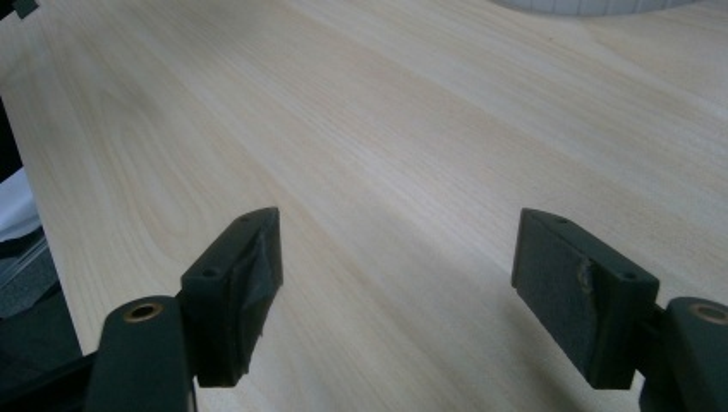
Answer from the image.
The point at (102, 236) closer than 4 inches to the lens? no
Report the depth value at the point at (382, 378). 5.0 inches
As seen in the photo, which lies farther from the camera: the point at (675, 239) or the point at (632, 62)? the point at (632, 62)
